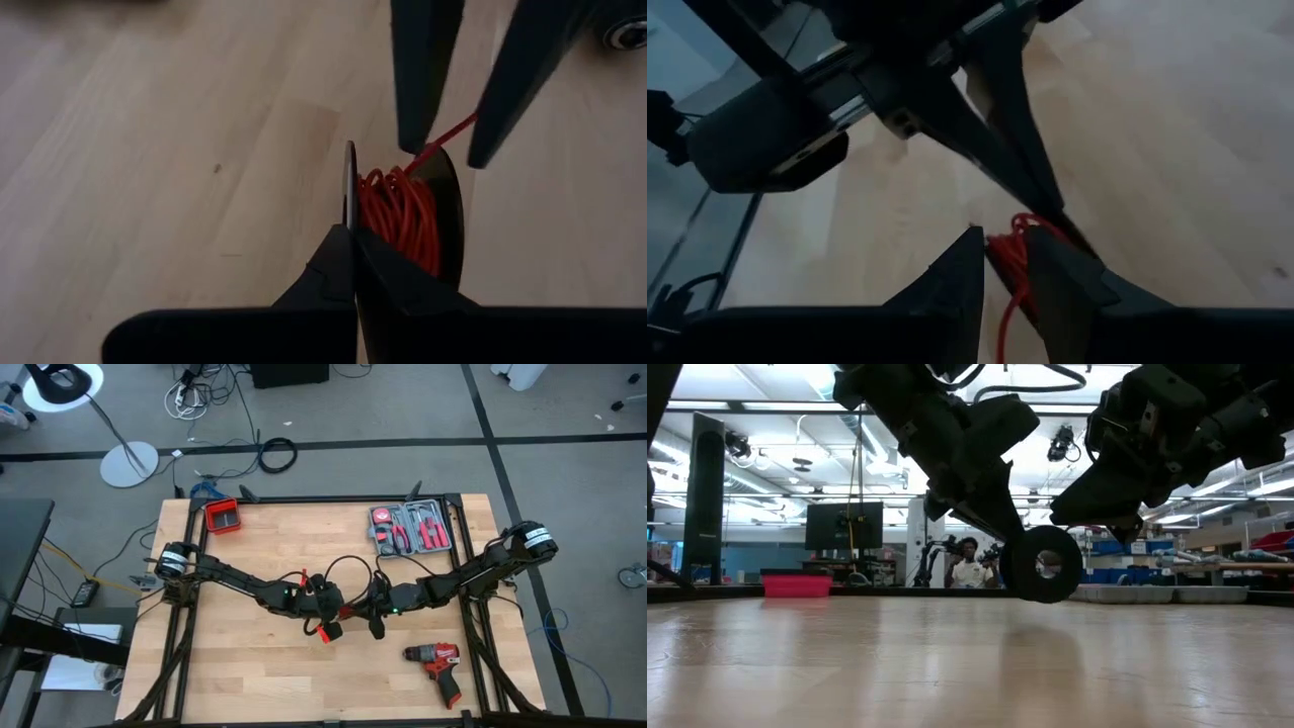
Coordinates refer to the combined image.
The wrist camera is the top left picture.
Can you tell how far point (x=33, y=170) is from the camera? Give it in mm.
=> Approximately 191 mm.
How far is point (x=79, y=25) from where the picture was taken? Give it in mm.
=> Approximately 235 mm.
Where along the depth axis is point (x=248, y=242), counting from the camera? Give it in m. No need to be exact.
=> Approximately 0.17 m.
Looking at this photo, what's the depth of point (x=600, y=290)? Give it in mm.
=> Approximately 163 mm.
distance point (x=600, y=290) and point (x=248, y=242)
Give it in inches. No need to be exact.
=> Approximately 7 in.
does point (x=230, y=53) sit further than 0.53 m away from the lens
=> Nope.
